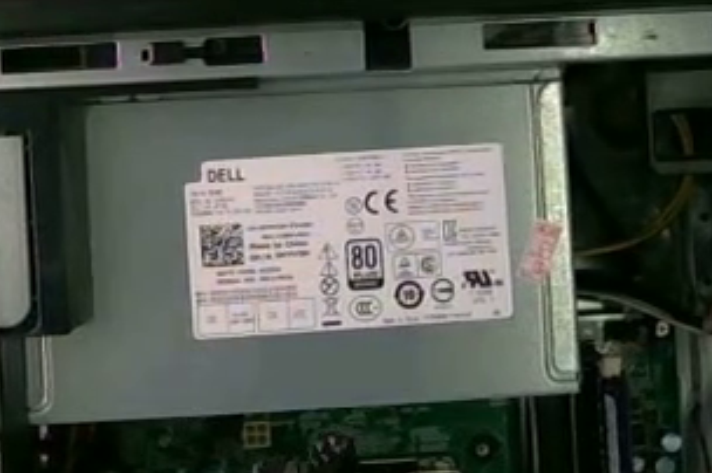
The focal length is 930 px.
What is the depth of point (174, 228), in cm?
22.1
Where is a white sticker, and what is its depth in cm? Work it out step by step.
Pixel: (375, 237)
Opposite edges: (188, 251), (506, 231)
Size in pixels = sqrt((506 - 188)^2 + (251 - 231)^2) = 319 px
Physical size ≈ 7.7 cm
Distance from the camera = focal length * physical size / size in pixels = 930 * 7.7 / 319 = 22.4 cm
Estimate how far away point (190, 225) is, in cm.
22.2
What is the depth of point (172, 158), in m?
0.222
